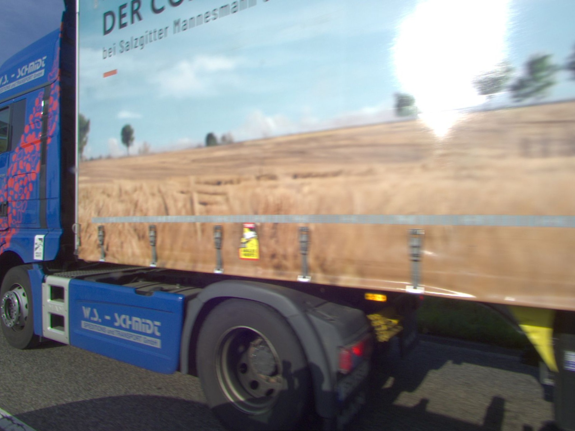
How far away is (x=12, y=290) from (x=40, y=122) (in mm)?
2046

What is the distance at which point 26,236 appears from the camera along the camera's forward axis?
160 inches

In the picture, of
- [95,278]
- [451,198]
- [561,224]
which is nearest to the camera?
[561,224]

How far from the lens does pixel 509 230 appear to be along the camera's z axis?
169cm

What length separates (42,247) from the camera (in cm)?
391

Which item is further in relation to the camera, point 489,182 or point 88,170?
point 88,170

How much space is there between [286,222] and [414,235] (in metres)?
0.82

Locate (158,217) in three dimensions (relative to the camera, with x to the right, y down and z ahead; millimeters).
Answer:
(-1003, 19, 2768)

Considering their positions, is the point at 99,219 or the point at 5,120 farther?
the point at 5,120

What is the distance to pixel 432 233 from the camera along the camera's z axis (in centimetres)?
202

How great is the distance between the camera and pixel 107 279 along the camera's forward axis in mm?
3643

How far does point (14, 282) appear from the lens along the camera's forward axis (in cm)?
435

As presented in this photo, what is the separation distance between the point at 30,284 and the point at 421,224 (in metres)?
4.15

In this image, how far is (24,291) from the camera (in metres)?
4.17

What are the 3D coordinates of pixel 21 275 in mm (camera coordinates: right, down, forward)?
(-3213, 702, 4313)

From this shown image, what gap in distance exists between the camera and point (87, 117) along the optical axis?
132 inches

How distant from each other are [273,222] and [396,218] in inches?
29.3

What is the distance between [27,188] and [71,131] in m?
0.84

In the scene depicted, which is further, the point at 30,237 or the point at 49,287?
the point at 30,237

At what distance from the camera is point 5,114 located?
15.5 feet

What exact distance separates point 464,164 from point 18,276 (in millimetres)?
4951

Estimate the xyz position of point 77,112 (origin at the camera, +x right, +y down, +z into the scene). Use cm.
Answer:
(-203, -95, 346)

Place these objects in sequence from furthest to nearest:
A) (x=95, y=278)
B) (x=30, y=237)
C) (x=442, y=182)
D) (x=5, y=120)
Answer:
(x=5, y=120) > (x=30, y=237) > (x=95, y=278) > (x=442, y=182)
